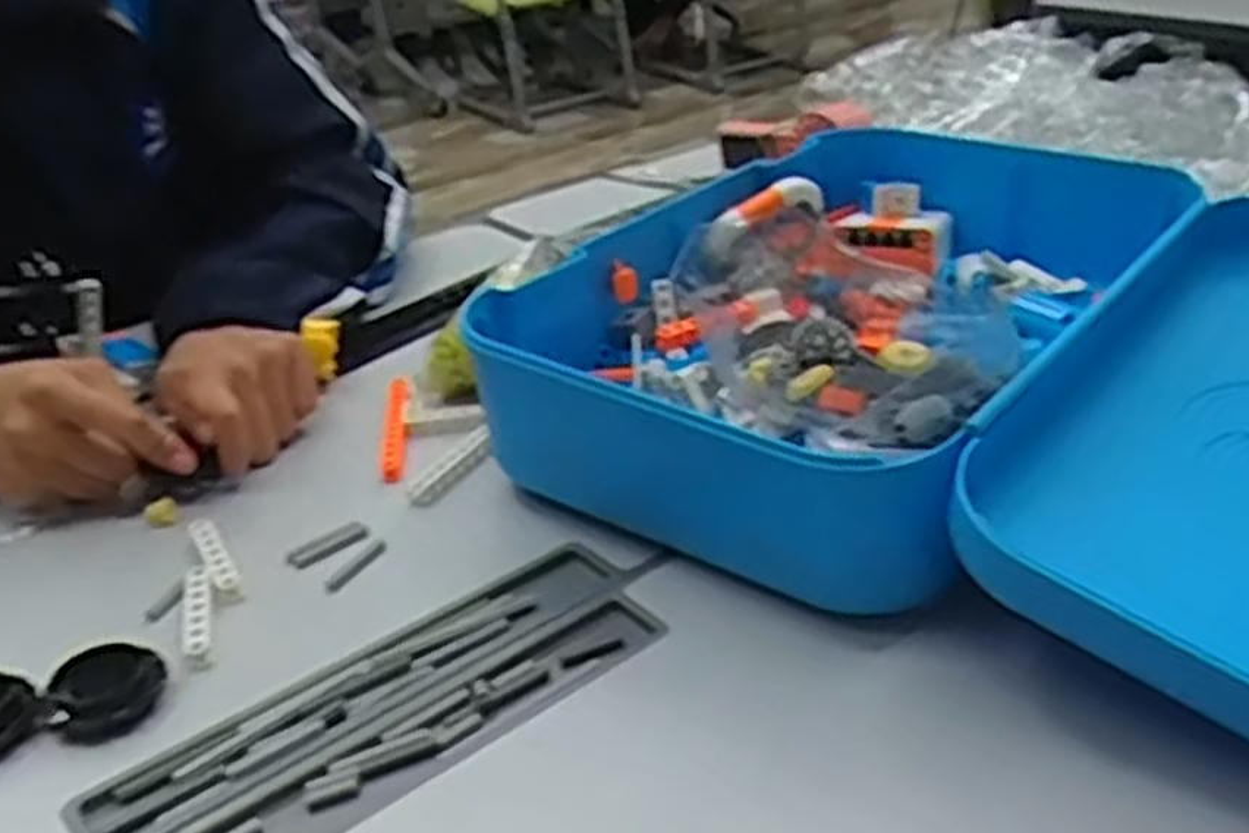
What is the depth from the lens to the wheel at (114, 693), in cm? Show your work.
Opposite edges: (46, 689), (165, 689)
Physical size across the line of sight ~ 5.0 cm
Apparent size = 165 - 46 = 119 px
Focal length ~ 1180 px
Distance = focal length * physical size / apparent size = 1180 * 5.0 / 119 = 49.6 cm
